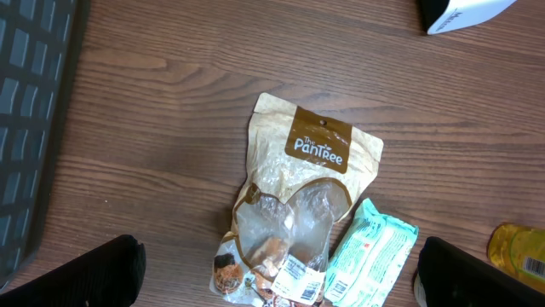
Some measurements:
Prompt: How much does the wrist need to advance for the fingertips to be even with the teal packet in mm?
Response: 150 millimeters

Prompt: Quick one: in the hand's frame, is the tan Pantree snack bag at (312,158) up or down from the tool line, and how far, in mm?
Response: down: 57 millimeters

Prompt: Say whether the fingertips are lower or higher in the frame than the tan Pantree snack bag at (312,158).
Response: lower

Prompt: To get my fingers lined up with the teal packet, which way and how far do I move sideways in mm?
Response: right: 104 millimeters

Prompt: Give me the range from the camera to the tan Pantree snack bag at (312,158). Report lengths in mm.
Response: 285 millimeters

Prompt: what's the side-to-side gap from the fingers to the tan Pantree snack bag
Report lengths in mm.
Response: right: 41 millimeters

